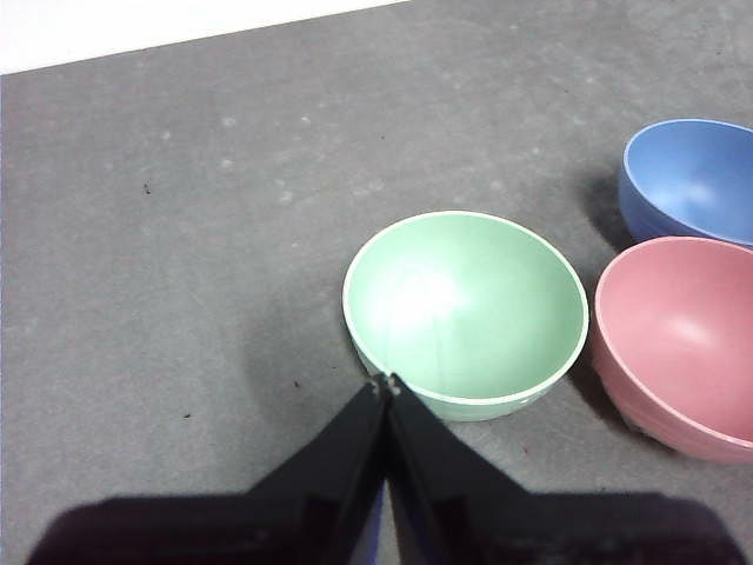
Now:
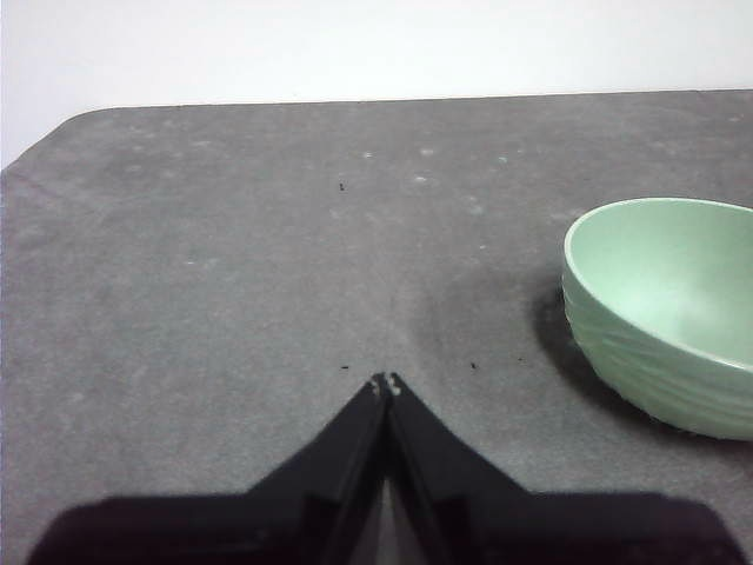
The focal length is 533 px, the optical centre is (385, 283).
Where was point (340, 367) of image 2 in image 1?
[182, 417]
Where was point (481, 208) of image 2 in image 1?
[290, 195]
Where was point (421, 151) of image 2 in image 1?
[223, 120]
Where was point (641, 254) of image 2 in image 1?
[414, 261]
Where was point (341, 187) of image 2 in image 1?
[147, 190]
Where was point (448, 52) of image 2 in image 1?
out of view
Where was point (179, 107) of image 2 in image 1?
out of view
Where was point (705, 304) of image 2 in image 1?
[466, 288]
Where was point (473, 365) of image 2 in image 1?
[296, 384]
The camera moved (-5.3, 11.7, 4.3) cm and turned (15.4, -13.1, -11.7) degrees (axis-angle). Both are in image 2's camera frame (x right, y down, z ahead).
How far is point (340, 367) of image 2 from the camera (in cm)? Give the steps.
Same point in image 1: (182, 417)
Lens distortion: small
With the camera's turn undone = (182, 417) rotated by (-15.4, 13.1, 11.7) degrees = (262, 534)
Disparity in y = 534 - 367 = 167 px
Pixels from centre = 534 - 283 = 251 px
Depth = (focal length * move down - pixels from centre * move ahead) / disparity = (533 * 11.7 - 251 * 4.3) / 167 = (6236.1 - 1079.3) / 167 = 5156.8 / 167 = 30.9 cm
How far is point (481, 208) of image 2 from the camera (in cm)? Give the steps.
Same point in image 1: (290, 195)
Lens distortion: small
With the camera's turn undone = (290, 195) rotated by (-15.4, 13.1, 11.7) degrees = (418, 334)
Disparity in y = 334 - 208 = 126 px
Pixels from centre = 334 - 283 = 51 px
Depth = (focal length * move down - pixels from centre * move ahead) / disparity = (533 * 11.7 - 51 * 4.3) / 126 = (6236.1 - 219.3) / 126 = 6016.8 / 126 = 47.8 cm
